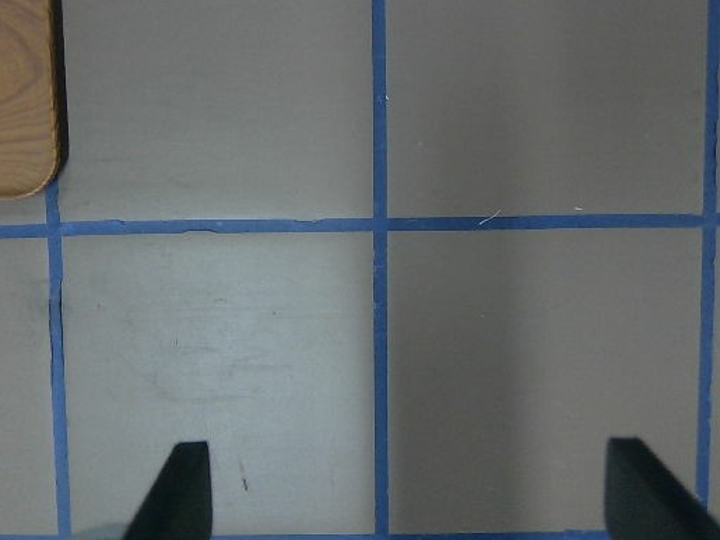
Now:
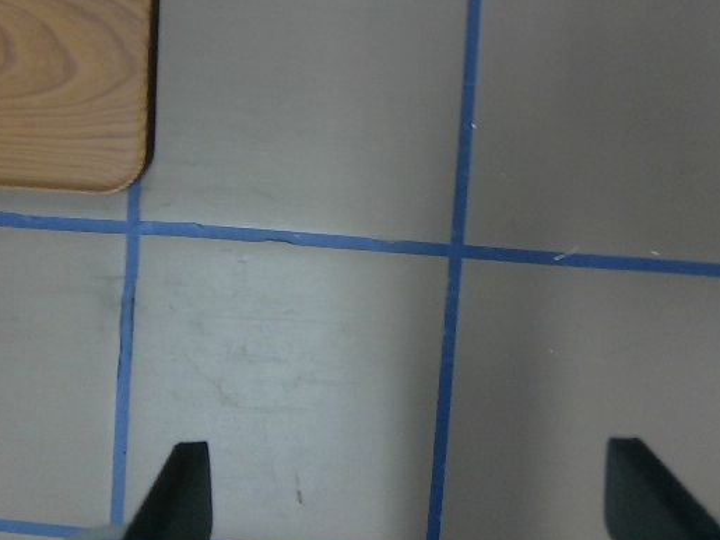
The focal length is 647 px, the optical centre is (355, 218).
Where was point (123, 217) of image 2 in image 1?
[43, 220]
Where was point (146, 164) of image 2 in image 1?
[59, 164]
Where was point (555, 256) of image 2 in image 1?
[480, 221]
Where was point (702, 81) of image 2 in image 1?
[610, 34]
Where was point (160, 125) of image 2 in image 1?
[71, 123]
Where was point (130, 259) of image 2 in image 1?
[54, 261]
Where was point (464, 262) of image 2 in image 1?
[389, 234]
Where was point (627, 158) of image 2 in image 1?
[541, 117]
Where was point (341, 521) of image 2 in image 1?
[290, 505]
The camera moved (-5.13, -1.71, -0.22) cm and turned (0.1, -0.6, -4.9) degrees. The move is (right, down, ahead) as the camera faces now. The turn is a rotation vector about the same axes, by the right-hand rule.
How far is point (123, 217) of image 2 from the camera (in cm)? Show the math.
In image 1: (43, 220)
Lens distortion: small
Corrected for the turn = (43, 220) rotated by (-0.1, 0.6, 4.9) degrees = (52, 195)
Parallax in x = 52 - 123 = -71 px
Pixels from centre = 52 - 355 = -303 px
Depth = (focal length * move right - pixels from centre * move ahead) / parallax = (647 * (-5.13) - (-303) * (-0.22)) / (-71) = (-3319.11 - 66.66) / (-71) = -3385.77 / (-71) = 47.7 cm
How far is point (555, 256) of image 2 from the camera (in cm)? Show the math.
In image 1: (480, 221)
Lens distortion: small
Corrected for the turn = (480, 221) rotated by (-0.1, 0.6, 4.9) degrees = (486, 233)
Parallax in x = 486 - 555 = -69 px
Pixels from centre = 486 - 355 = 131 px
Depth = (focal length * move right - pixels from centre * move ahead) / parallax = (647 * (-5.13) - 131 * (-0.22)) / (-69) = (-3319.11 - (-28.82)) / (-69) = -3290.29 / (-69) = 47.7 cm
